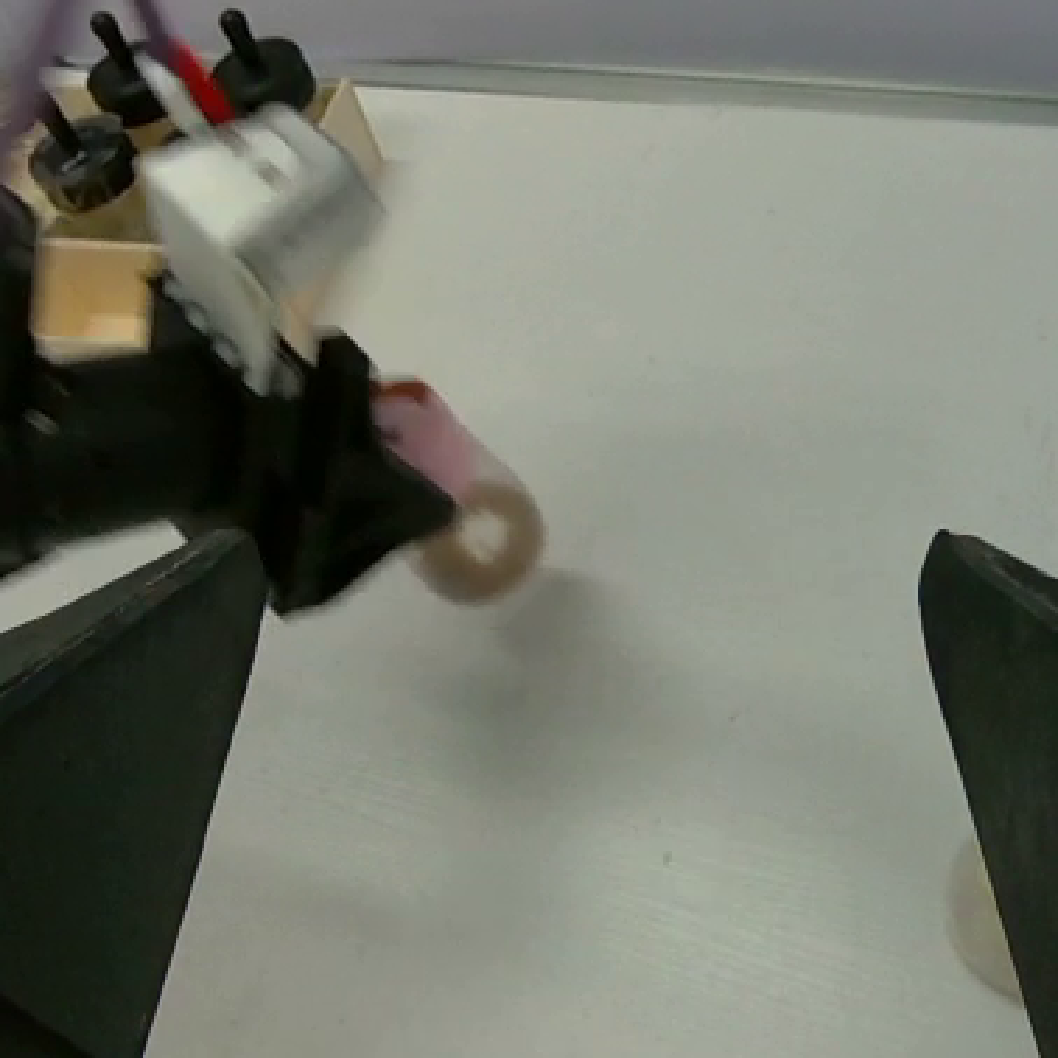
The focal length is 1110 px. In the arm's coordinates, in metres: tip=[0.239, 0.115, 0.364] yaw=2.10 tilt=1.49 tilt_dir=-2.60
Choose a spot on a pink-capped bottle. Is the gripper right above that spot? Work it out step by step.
Pink-capped bottle: pixel (494, 499)
Spot straight below the gripper: (766, 979)
Error right in the picture ≈ -0.096 m
Error up in the picture ≈ 0.180 m
Picture right, in the arm's axes = (cos(yaw), sin(yaw)) = (cos(2.10), sin(2.10)) = (-0.505, 0.863)
Picture up, in the arm's axes = (-sin(yaw), cos(yaw)) = (-0.863, -0.505)
Move = error right × picture right + error up × picture up = -0.096 × (-0.505, 0.863) + 0.180 × (-0.863, -0.505) = (-0.107, -0.174) m
New position = tip + move = (0.239, 0.115) + (-0.107, -0.174) = (0.132, -0.059) m
Distance to move = √((-0.107)² + (-0.174)²) = 0.204 m
Lined up (within 0.02 m)? 0.204 ≥ 0.02, so no
